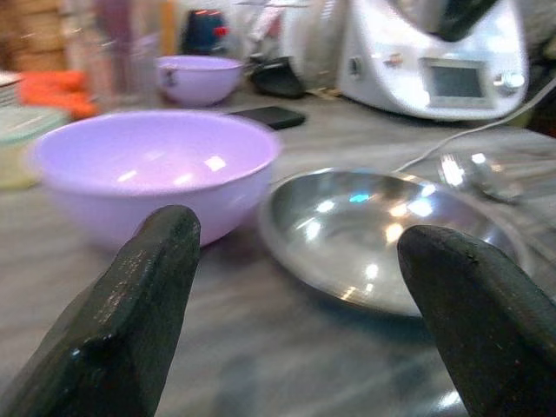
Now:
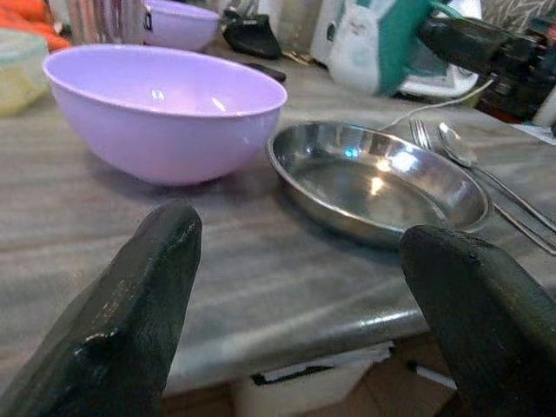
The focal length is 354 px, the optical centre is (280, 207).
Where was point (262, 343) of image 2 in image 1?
out of view
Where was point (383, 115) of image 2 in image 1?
[412, 148]
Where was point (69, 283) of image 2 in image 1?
hidden
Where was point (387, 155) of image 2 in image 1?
[403, 199]
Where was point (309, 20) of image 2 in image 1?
[334, 56]
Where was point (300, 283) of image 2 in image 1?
[281, 373]
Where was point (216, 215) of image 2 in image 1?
[204, 287]
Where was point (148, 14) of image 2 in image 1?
[169, 71]
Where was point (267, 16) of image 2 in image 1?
[289, 58]
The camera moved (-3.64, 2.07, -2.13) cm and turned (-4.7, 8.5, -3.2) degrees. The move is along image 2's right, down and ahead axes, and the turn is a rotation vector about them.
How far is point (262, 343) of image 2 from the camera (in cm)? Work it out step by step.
Match in image 1: out of view, so can't triangulate
Depth ≈ 14.9 cm
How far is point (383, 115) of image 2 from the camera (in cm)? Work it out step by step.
Match in image 1: (412, 148)
Lens distortion: small
With the camera's turn undone = (412, 148) rotated by (4.7, -8.5, 3.2) degrees = (360, 127)
Shift in x = 360 − 383 = -23 px
Pixels from centre = 360 − 280 = 80 px
Depth = (focal length × move right − pixels from centre × move ahead) / shift = (354 × (-3.64) − 80 × (-2.13)) / (-23) = (-1288.56 − (-170.4)) / (-23) = -1118.16 / (-23) = 48.6 cm
